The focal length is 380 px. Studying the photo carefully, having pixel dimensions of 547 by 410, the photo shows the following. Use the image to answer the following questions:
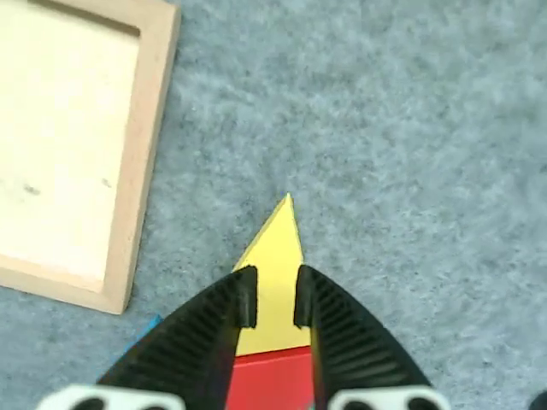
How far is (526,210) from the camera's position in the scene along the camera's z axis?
5.95 inches

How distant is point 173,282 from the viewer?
166mm

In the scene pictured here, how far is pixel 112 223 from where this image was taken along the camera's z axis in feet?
0.484

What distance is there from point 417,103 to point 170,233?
10.7 centimetres

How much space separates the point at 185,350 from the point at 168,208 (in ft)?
0.253

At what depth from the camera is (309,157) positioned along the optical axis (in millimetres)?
144

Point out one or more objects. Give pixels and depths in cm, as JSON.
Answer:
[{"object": "yellow triangle", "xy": [275, 248], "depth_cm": 15.1}, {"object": "square wooden tray", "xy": [138, 171], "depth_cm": 13.9}, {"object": "red triangle", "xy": [272, 376], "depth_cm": 17.2}]

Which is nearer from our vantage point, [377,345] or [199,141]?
[377,345]

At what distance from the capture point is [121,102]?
136 mm

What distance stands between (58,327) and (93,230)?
57 millimetres

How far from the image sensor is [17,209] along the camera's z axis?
0.153m

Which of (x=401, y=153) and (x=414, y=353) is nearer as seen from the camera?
(x=401, y=153)

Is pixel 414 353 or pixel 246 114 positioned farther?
pixel 414 353

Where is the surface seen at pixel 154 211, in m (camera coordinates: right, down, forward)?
(-0.051, 0.002, 0.154)

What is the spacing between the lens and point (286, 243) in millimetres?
151

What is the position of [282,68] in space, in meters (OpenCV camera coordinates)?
(0.000, -0.047, 0.133)

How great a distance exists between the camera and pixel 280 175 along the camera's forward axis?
0.147 metres

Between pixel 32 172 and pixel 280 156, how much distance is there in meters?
0.095
